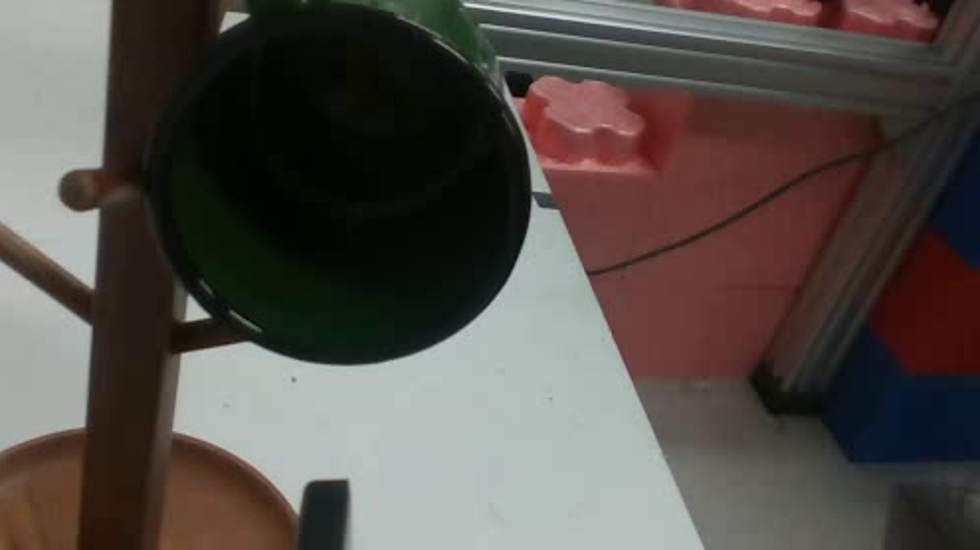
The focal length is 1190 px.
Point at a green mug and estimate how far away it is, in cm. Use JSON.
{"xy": [337, 177], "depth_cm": 36.3}
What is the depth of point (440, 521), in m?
0.516
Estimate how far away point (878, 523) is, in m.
1.393
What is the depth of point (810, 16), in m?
1.244
